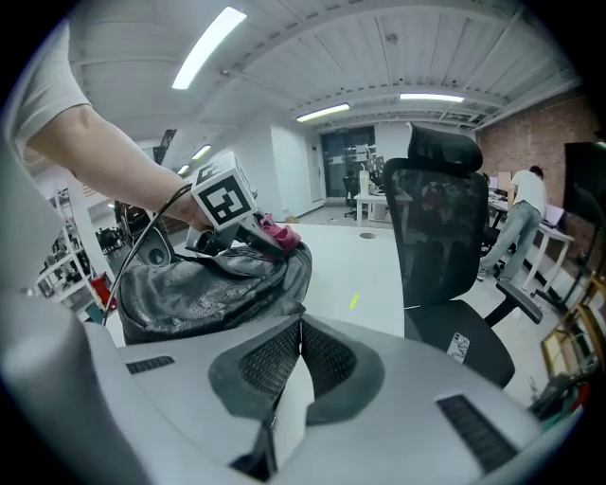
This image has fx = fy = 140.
[INFO] the backpack at pixel (x=204, y=290) / the surface at (x=430, y=287) distance: 70.7 cm
[INFO] the cloth at pixel (x=276, y=235) distance to camera: 27.4 cm
[INFO] more distant of the backpack at pixel (x=204, y=290) / the surface at (x=258, y=202): the surface at (x=258, y=202)
